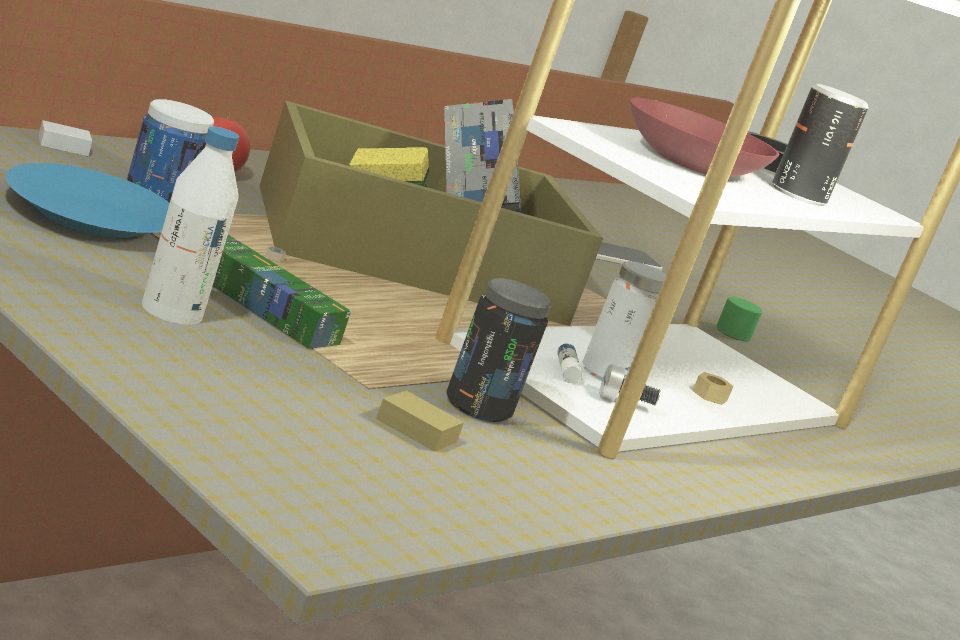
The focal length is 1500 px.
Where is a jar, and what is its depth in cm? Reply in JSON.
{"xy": [499, 350], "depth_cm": 146.6}
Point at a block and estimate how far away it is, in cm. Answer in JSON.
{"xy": [420, 420], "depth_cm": 138.8}
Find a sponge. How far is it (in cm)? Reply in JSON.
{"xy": [394, 163], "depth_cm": 181.9}
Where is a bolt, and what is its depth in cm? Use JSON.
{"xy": [615, 382], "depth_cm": 160.8}
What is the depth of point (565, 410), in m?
1.56
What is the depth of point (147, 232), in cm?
160.2
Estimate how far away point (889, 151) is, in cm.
407.3
